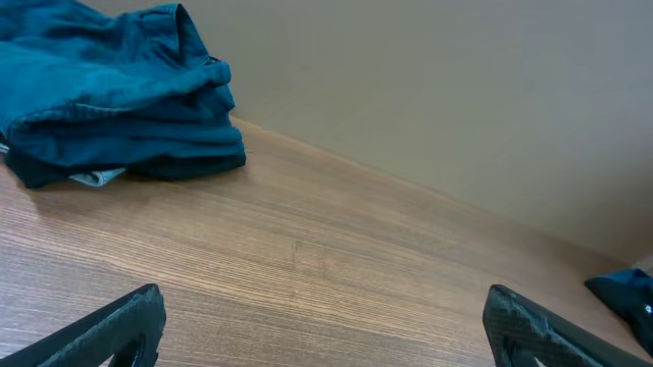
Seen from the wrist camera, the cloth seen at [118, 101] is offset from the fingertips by 7 inches to the left.
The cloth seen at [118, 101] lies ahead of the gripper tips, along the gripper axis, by 8 inches.
